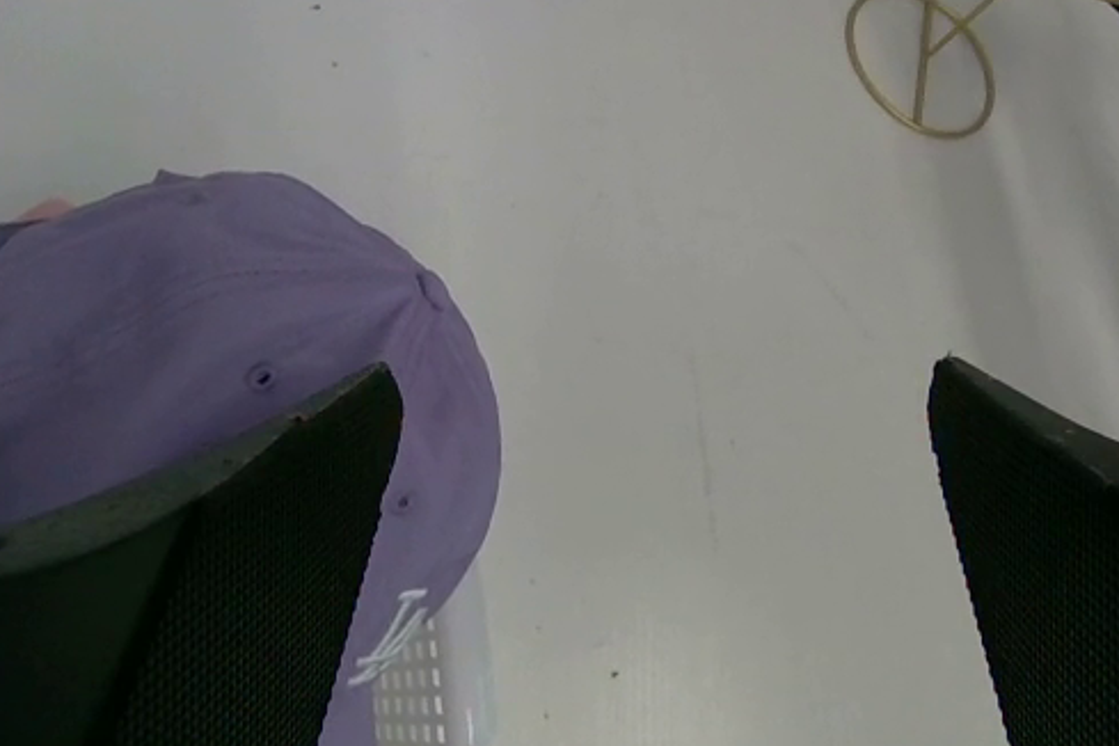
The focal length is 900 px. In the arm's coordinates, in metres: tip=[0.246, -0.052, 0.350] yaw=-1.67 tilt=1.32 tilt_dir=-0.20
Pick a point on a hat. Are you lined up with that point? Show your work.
Hat: pixel (110, 337)
Where the gripper would land, going straight down: (479, 517)
Offset right in the picture ≈ -0.105 m
Offset up in the picture ≈ 0.033 m
Picture right, in the arm's axes = (cos(yaw), sin(yaw)) = (cos(-1.67), sin(-1.67)) = (-0.099, -0.995)
Picture up, in the arm's axes = (-sin(yaw), cos(yaw)) = (0.995, -0.099)
Move = offset right × picture right + offset up × picture up = -0.105 × (-0.099, -0.995) + 0.033 × (0.995, -0.099) = (0.043, 0.101) m
Target = tip + move = (0.246, -0.052) + (0.043, 0.101) = (0.289, 0.049) m
Distance to move = √(0.043² + 0.101²) = 0.110 m
Lined up (within 0.02 m)? 0.110 ≥ 0.02, so no
